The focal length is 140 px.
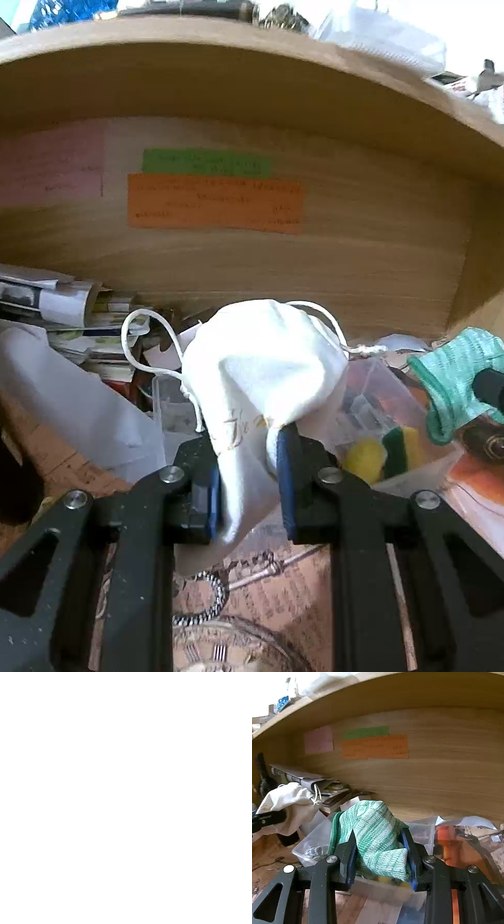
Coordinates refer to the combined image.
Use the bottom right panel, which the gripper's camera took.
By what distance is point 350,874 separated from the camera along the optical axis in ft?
0.231

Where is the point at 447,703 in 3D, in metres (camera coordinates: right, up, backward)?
(0.142, 0.195, -0.224)

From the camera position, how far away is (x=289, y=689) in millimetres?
208

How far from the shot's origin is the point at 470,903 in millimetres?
42

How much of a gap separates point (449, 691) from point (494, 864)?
0.359 meters

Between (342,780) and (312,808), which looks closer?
(312,808)

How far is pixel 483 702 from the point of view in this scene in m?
0.165

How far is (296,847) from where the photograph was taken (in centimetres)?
25.1

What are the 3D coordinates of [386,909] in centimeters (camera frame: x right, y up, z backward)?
(1.4, -19.1, -19.0)

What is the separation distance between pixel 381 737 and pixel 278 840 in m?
0.462

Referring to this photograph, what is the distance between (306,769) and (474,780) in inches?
22.80

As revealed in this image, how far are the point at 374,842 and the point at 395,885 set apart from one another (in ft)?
0.417

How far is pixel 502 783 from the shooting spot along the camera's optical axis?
265 millimetres

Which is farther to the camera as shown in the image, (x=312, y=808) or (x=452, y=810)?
(x=452, y=810)

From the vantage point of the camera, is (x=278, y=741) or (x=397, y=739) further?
(x=278, y=741)

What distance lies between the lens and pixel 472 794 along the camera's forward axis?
1.038 feet

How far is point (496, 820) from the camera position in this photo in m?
0.306
